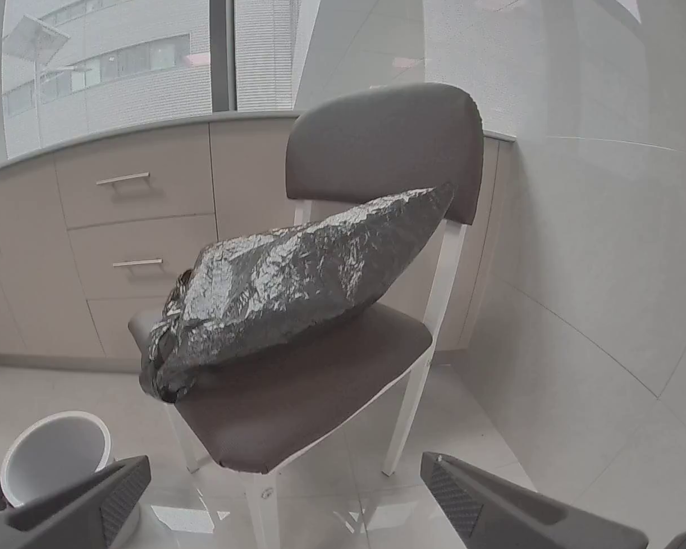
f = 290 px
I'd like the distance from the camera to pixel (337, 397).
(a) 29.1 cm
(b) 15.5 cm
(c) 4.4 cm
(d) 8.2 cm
a
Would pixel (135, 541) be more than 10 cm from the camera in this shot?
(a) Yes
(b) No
a
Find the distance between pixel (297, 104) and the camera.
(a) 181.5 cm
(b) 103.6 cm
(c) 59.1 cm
b
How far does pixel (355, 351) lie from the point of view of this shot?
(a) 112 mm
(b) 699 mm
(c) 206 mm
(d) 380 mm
d
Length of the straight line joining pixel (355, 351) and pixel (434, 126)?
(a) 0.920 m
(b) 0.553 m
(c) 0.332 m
c
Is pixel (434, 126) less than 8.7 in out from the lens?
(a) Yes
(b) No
b
